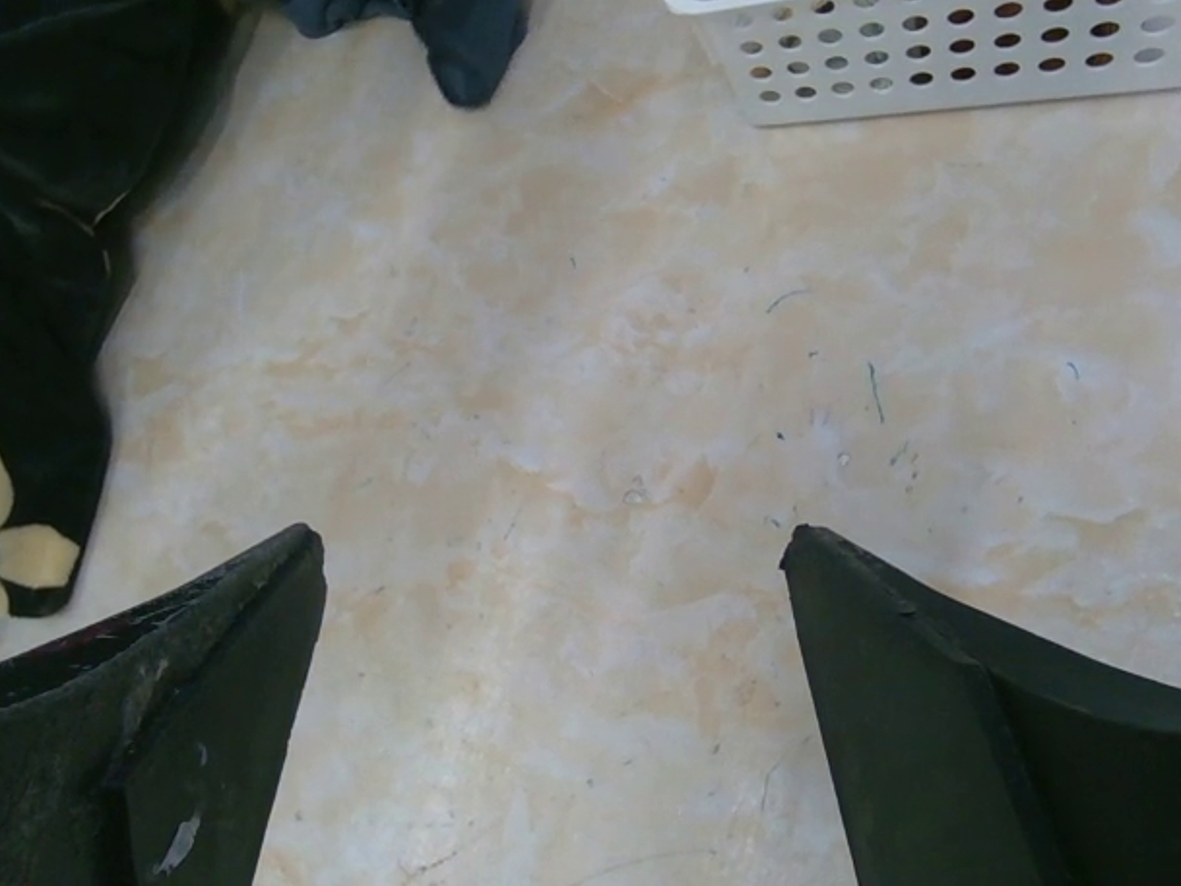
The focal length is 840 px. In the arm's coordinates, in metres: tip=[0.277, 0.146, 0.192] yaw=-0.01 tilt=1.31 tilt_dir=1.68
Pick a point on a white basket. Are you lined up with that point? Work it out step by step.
White basket: at (968, 31)
Spot straight below the gripper: (774, 667)
Error right in the picture ≈ 0.101 m
Error up in the picture ≈ 0.206 m
Picture right, in the arm's axes = (cos(yaw), sin(yaw)) = (cos(-0.01), sin(-0.01)) = (1.000, -0.010)
Picture up, in the arm's axes = (-sin(yaw), cos(yaw)) = (0.010, 1.000)
Move = error right · picture right + error up · picture up = 0.101 · (1.000, -0.010) + 0.206 · (0.010, 1.000) = (0.103, 0.205) m
Target = tip + move = (0.277, 0.146) + (0.103, 0.205) = (0.380, 0.351) m
Distance to move = √(0.103² + 0.205²) = 0.229 m
Lined up (within 0.02 m)? 0.229 ≥ 0.02, so no
